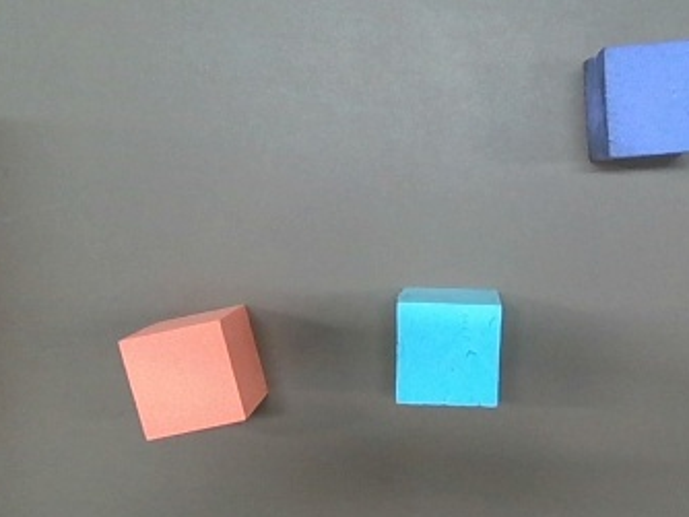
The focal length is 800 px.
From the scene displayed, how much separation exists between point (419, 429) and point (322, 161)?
181mm

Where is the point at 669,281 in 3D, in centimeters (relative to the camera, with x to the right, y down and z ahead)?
(20.4, 1.4, 48.2)

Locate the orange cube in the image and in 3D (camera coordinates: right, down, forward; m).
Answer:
(194, 373), at (-0.082, 0.065, 0.457)

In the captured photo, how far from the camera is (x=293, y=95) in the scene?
49.7 cm

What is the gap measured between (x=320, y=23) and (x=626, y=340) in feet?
0.890

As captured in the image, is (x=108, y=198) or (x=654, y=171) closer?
(x=654, y=171)

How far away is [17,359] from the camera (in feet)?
1.755

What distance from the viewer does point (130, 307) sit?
523 mm

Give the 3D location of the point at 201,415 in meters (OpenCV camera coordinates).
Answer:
(-0.080, 0.089, 0.460)

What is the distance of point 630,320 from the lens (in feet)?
1.600

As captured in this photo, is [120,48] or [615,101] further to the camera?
[120,48]

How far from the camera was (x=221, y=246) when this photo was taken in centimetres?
51.2

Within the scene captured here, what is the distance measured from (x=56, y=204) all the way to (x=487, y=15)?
0.289 metres

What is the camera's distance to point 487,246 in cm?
49.3

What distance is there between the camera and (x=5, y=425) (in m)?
0.541

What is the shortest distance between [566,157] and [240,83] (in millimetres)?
203

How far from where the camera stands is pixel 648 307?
0.485 m

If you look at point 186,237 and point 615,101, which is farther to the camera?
point 186,237
